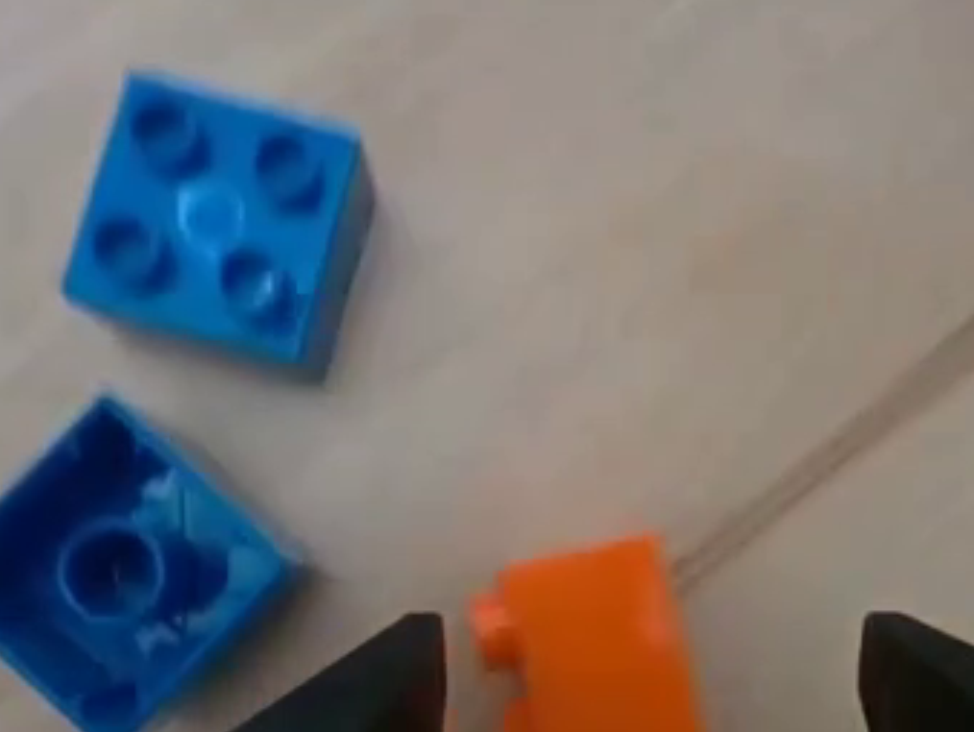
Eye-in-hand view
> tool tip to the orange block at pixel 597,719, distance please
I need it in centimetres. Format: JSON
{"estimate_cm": 1.6}
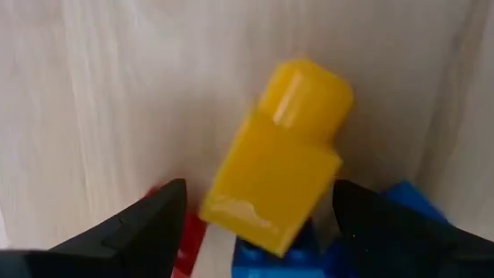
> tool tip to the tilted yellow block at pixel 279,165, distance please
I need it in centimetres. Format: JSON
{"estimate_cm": 2.8}
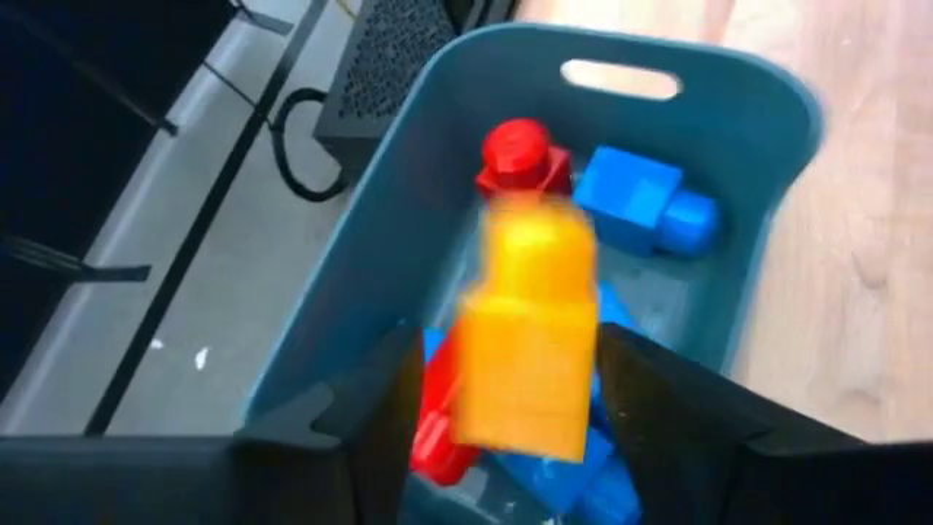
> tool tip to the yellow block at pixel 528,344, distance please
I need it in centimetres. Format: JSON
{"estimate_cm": 1.0}
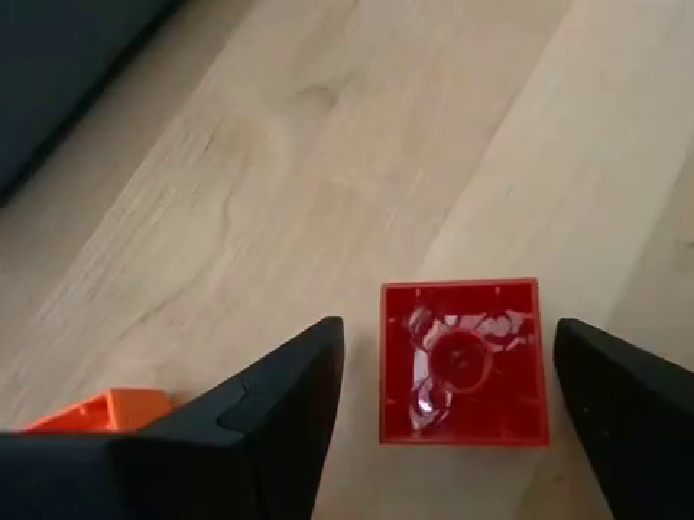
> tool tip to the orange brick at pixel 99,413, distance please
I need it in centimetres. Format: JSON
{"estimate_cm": 7.8}
